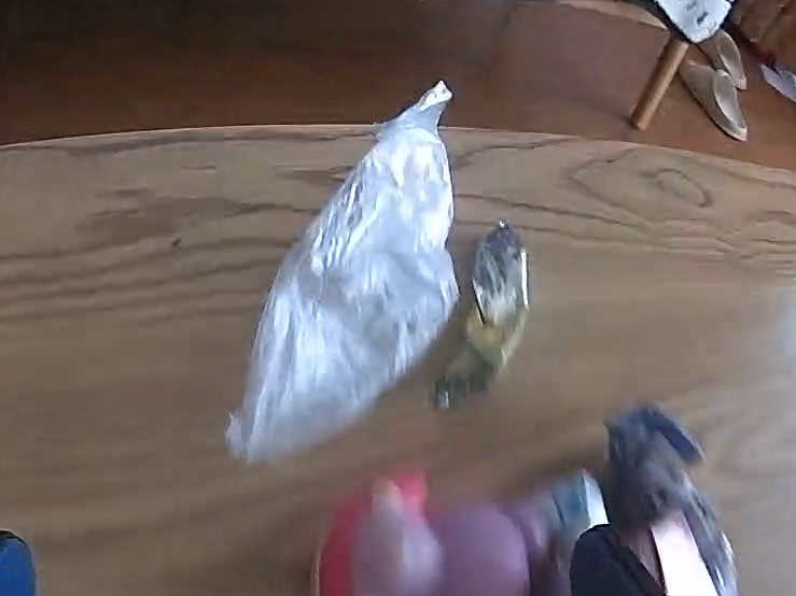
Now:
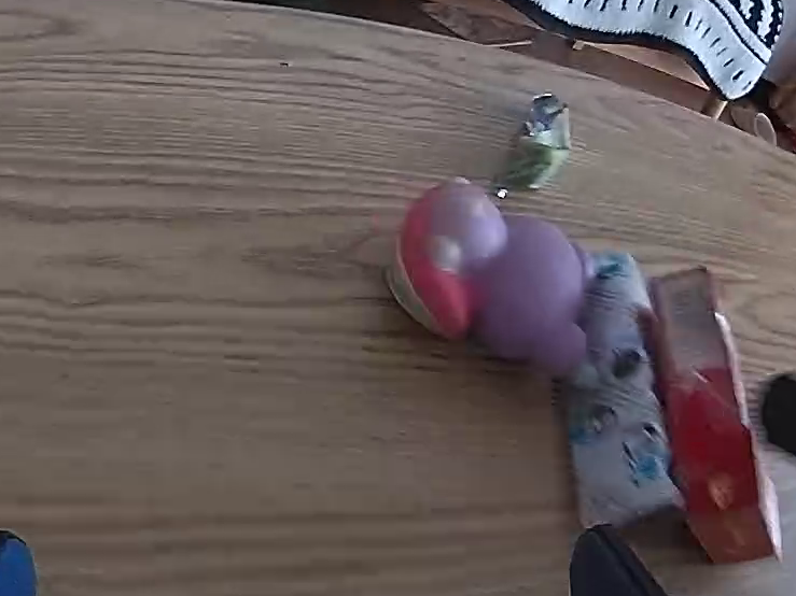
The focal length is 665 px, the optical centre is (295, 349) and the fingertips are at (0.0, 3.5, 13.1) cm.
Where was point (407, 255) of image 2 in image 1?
[329, 591]
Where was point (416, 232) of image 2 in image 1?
[336, 570]
